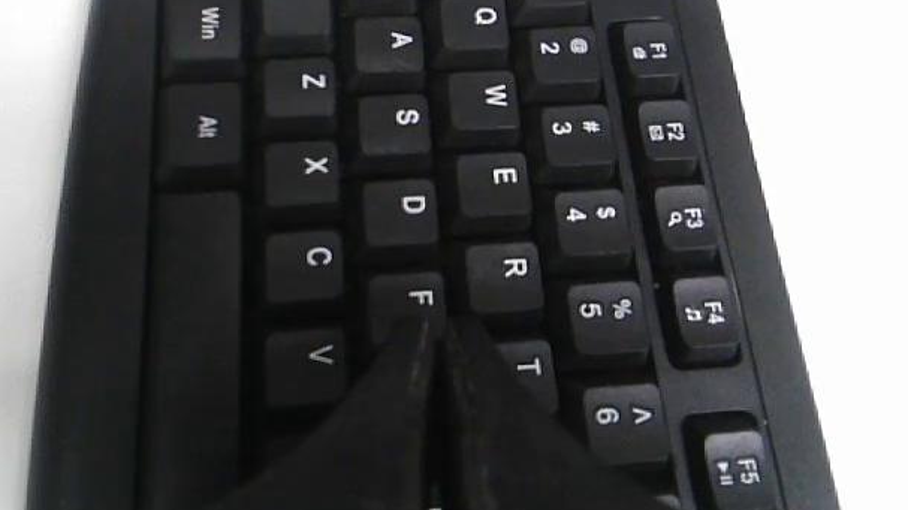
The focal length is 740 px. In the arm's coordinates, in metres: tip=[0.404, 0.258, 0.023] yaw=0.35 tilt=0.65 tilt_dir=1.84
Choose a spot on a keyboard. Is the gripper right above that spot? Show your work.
Keyboard: at (374, 102)
Going straight down, the gripper lands at: (430, 411)
Error right in the picture ≈ -0.013 m
Error up in the picture ≈ 0.061 m
Picture right, in the arm's axes = (cos(yaw), sin(yaw)) = (cos(0.35), sin(0.35)) = (0.939, 0.343)
Picture up, in the arm's axes = (-sin(yaw), cos(yaw)) = (-0.343, 0.939)
Move = error right × picture right + error up × picture up = -0.013 × (0.939, 0.343) + 0.061 × (-0.343, 0.939) = (-0.033, 0.053) m
New position = tip + move = (0.404, 0.258) + (-0.033, 0.053) = (0.371, 0.311) m
Distance to move = √((-0.033)² + 0.053²) = 0.062 m
Lined up (within 0.02 m)? 0.062 ≥ 0.02, so no
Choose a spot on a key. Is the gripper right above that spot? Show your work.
Key: at (201, 114)
Going straight down, the gripper lands at: (430, 411)
Error right in the picture ≈ -0.047 m
Error up in the picture ≈ 0.058 m
Picture right, in the arm's axes = (cos(yaw), sin(yaw)) = (cos(0.35), sin(0.35)) = (0.939, 0.343)
Picture up, in the arm's axes = (-sin(yaw), cos(yaw)) = (-0.343, 0.939)
Move = error right × picture right + error up × picture up = -0.047 × (0.939, 0.343) + 0.058 × (-0.343, 0.939) = (-0.064, 0.038) m
New position = tip + move = (0.404, 0.258) + (-0.064, 0.038) = (0.340, 0.296) m
Distance to move = √((-0.064)² + 0.038²) = 0.074 m
Lined up (within 0.02 m)? 0.074 ≥ 0.02, so no
